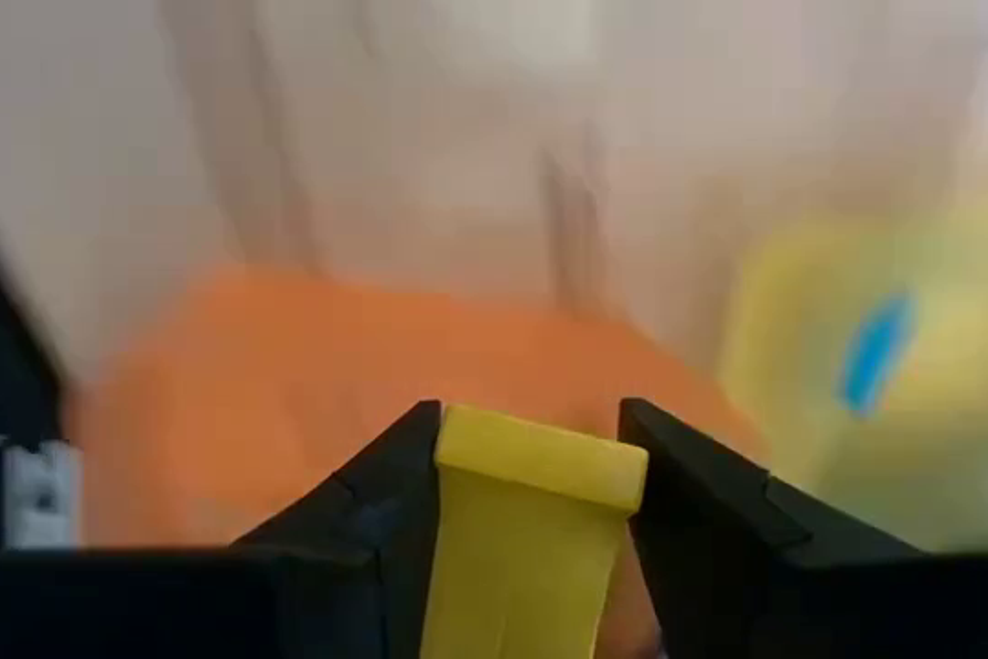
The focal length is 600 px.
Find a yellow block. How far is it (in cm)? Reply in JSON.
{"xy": [538, 482], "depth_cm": 7.8}
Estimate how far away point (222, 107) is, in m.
0.167
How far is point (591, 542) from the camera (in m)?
0.081
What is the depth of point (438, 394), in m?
0.233
